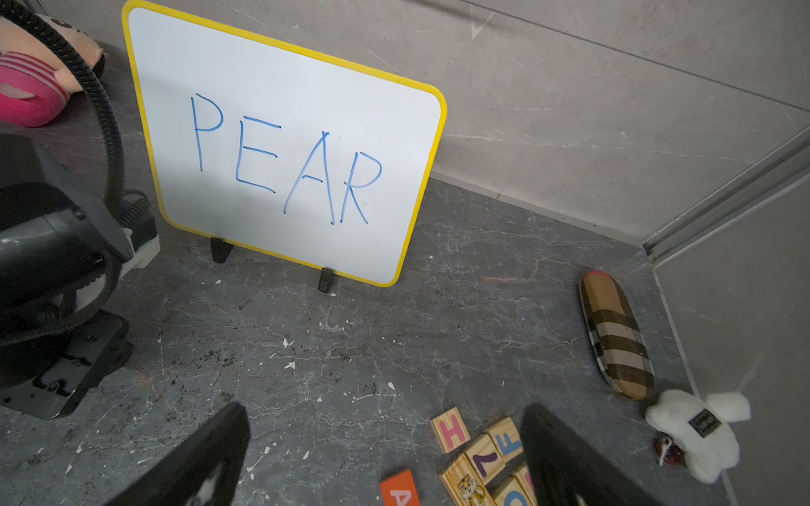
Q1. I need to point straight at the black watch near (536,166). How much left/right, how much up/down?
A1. no black watch in view

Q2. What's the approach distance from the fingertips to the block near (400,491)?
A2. 3.0 inches

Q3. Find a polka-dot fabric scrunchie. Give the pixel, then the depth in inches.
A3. not found

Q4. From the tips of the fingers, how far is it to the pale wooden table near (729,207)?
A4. not in frame

